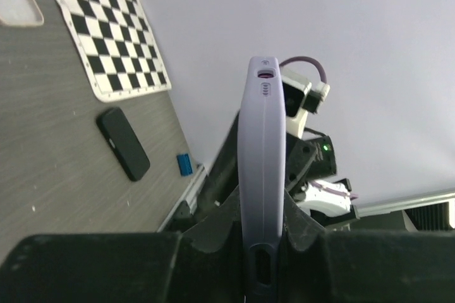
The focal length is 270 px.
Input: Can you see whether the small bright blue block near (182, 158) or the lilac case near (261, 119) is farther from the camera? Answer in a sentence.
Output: Measured from the camera, the farther of the small bright blue block near (182, 158) and the lilac case near (261, 119) is the small bright blue block.
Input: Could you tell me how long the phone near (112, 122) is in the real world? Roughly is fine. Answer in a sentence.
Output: The true length of the phone near (112, 122), not its pixel size, is 15 centimeters.
